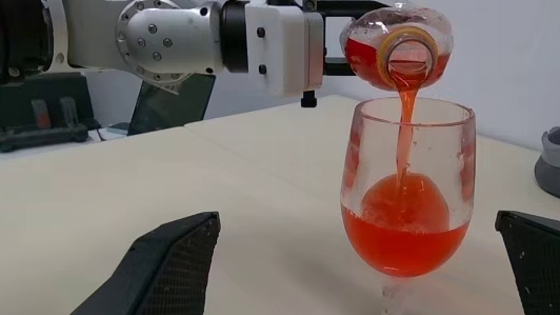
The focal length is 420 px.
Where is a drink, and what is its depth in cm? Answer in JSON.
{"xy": [400, 233], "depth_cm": 20.4}
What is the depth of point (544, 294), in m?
0.082
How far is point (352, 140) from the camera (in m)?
0.218
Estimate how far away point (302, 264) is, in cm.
37.1
